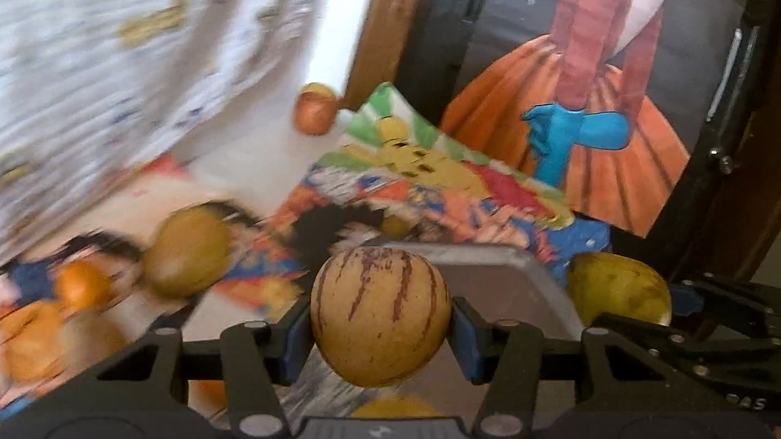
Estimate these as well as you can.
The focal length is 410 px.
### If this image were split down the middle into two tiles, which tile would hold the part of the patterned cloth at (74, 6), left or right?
left

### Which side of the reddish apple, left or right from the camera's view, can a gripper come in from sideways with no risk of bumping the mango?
left

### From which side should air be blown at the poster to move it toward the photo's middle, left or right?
right

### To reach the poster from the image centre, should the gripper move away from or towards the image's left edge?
away from

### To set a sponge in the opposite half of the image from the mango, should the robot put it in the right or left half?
left

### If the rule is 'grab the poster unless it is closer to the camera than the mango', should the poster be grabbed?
yes

